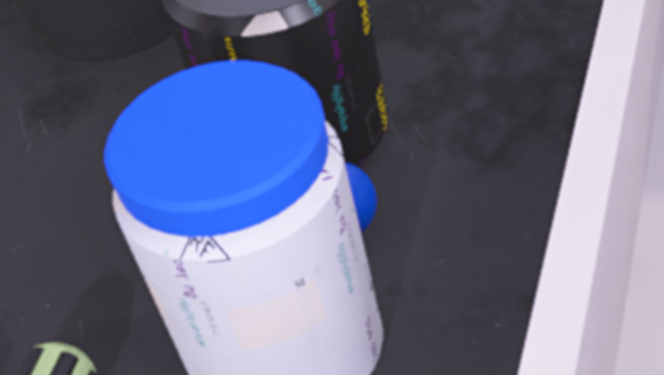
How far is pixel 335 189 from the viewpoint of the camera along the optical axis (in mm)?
342

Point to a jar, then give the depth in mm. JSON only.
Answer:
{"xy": [248, 240], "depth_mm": 329}

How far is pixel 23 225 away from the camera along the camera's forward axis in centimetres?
49.8

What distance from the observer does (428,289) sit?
0.43 m

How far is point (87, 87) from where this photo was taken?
0.56 metres
